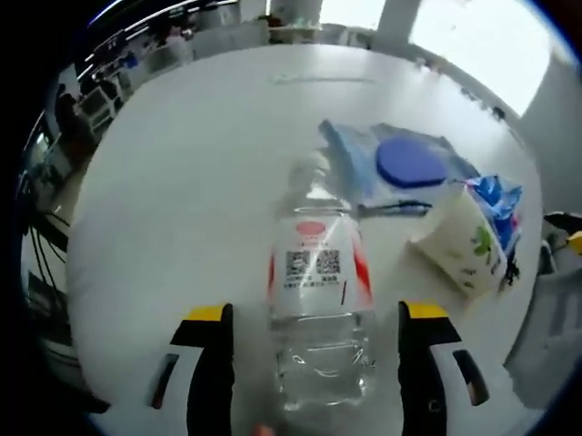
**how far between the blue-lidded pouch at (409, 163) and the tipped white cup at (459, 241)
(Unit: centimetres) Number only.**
12

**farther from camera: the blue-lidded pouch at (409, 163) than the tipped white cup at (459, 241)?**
yes

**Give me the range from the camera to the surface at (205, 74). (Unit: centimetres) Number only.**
36

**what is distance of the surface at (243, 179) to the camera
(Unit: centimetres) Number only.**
18

